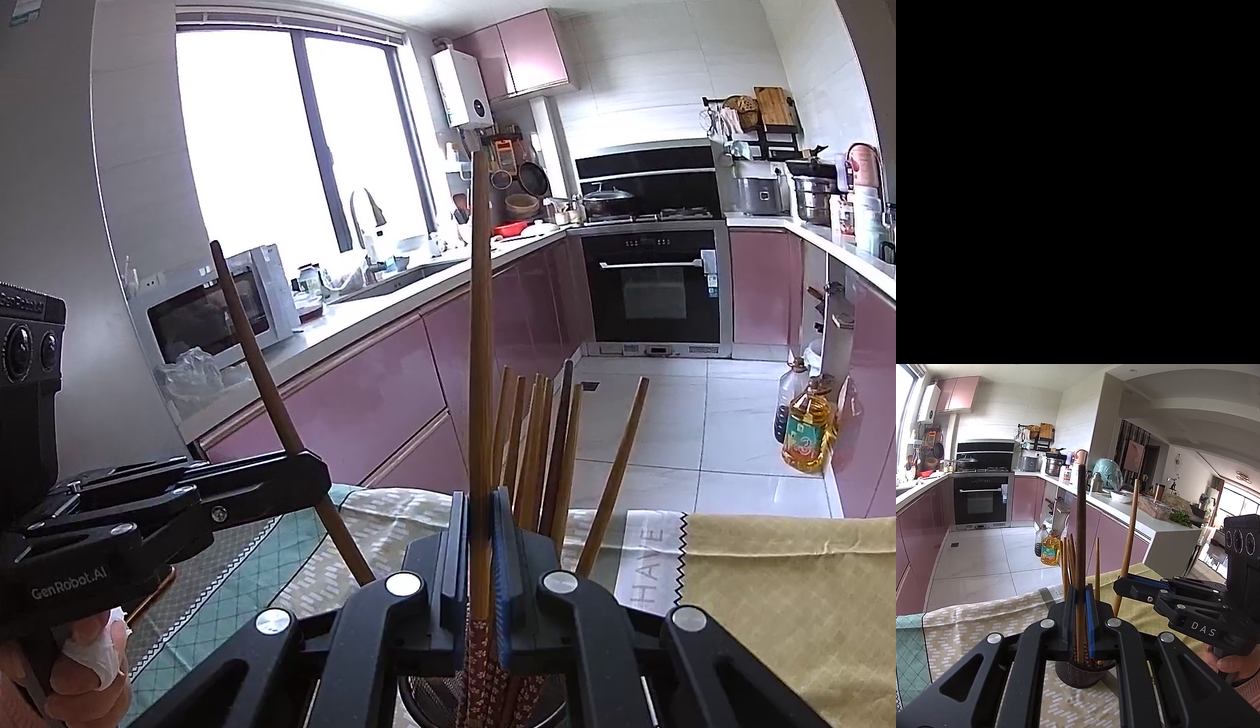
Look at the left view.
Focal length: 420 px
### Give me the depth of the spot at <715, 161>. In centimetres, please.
191.1cm

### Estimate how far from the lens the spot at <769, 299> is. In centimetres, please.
170.1cm

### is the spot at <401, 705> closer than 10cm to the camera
no

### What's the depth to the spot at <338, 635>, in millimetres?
61mm

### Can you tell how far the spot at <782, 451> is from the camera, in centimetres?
120.2cm

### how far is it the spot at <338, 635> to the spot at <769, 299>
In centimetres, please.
239.1cm

